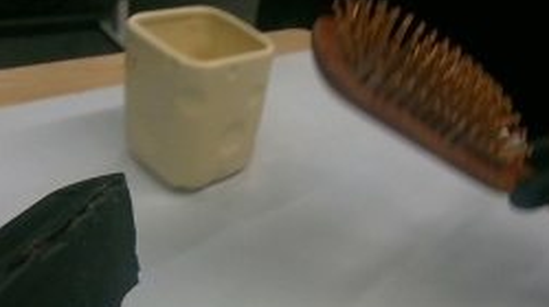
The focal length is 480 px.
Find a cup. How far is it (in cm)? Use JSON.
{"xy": [196, 95], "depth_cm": 30.7}
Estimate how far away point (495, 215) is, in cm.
44.4
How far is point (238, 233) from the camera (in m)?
0.35
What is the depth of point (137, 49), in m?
0.31
